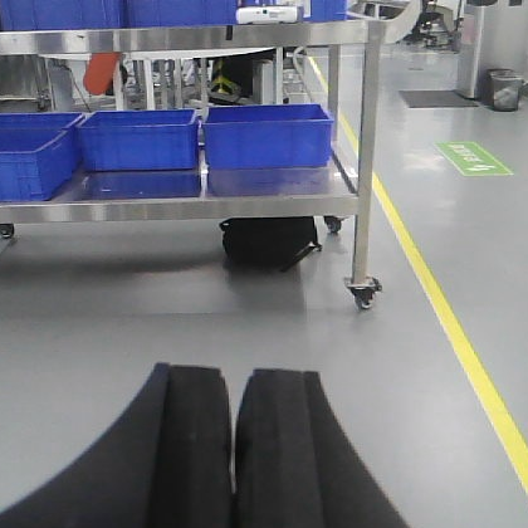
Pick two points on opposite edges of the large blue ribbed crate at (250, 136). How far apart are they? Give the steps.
Physical size ~ 43.9 cm
Edges: (205, 138), (331, 135)
Size in pixels = sqrt((331 - 205)**2 + (138 - 135)**2) = 126 px
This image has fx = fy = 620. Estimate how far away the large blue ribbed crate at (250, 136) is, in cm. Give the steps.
Distance = focal length * physical size / size in pixels = 620 * 43.9 / 126 = 216.0 cm
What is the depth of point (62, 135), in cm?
209.5
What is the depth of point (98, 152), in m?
2.230
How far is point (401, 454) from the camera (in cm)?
141.4
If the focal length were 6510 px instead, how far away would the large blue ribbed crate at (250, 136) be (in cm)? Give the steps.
Distance = focal length * physical size / size in pixels = 6510 * 43.9 / 126 = 2268.2 cm
